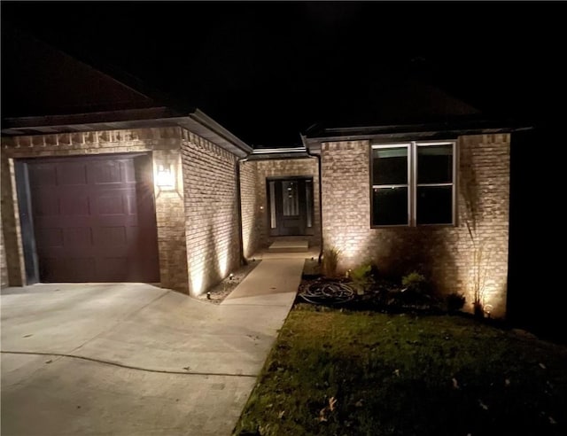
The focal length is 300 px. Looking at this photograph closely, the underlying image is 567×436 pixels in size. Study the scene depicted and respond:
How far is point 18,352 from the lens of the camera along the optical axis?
133 inches

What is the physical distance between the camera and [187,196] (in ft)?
18.1

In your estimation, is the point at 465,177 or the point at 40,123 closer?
the point at 40,123

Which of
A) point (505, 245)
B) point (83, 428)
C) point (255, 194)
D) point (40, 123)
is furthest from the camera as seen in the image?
point (255, 194)

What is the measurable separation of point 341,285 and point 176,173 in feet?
13.0

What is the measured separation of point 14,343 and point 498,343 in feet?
20.2

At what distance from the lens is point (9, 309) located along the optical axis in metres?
4.73

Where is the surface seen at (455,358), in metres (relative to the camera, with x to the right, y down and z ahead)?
(2.05, 1.67, 3.62)

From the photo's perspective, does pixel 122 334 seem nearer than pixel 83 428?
No

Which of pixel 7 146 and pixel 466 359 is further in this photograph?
pixel 7 146

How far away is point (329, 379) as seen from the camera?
3.07 metres

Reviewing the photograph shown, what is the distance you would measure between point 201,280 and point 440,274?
546cm

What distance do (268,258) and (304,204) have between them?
3.05 metres

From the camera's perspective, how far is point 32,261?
600 cm

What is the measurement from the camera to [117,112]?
4.87 m

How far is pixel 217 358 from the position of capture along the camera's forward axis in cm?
342

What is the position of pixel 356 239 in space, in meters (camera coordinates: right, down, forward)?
(1.76, 0.52, 7.33)

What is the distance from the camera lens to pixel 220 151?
25.1 ft

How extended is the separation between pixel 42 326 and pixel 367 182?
651cm

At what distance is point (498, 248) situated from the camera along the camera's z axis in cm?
700

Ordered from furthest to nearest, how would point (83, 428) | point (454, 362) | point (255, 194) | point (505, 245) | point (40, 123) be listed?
point (255, 194) → point (505, 245) → point (40, 123) → point (454, 362) → point (83, 428)

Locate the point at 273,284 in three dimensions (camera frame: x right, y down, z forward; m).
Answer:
(-0.22, 1.45, 6.70)

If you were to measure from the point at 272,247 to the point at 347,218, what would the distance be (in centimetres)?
374
